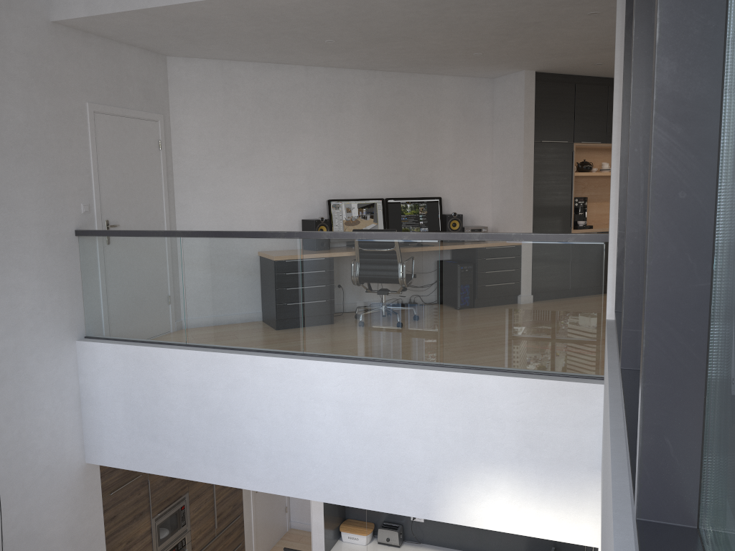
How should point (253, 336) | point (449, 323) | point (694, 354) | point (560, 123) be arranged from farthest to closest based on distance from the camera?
point (560, 123) > point (253, 336) > point (449, 323) > point (694, 354)

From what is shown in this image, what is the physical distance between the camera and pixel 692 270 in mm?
1292

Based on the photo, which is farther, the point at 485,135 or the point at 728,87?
the point at 485,135

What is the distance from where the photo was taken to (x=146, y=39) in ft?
18.0

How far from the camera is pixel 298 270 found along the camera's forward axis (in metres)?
4.54

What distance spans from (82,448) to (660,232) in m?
5.22

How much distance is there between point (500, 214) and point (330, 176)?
7.29 ft

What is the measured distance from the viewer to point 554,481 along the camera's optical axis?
13.1ft

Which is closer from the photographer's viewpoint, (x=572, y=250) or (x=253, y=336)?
(x=572, y=250)

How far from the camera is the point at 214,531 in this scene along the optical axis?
7.20 metres

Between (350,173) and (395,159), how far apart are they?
1.92ft

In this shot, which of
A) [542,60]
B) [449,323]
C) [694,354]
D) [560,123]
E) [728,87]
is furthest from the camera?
[560,123]

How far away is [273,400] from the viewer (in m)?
4.63

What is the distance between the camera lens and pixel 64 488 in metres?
5.13

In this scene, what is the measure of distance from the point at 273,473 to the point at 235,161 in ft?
10.8

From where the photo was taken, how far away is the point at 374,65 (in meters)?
6.82

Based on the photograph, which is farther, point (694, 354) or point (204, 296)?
point (204, 296)

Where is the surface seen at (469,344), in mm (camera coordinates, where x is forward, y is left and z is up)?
(4176, -671, -454)

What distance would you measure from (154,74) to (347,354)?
3441 mm

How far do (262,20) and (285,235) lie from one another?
1768 millimetres

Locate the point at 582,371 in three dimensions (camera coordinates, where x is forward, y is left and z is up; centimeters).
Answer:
(395, -133, -60)

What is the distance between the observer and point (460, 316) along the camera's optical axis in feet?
13.7

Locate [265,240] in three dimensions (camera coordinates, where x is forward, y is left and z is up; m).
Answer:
(4.60, 0.73, 0.25)
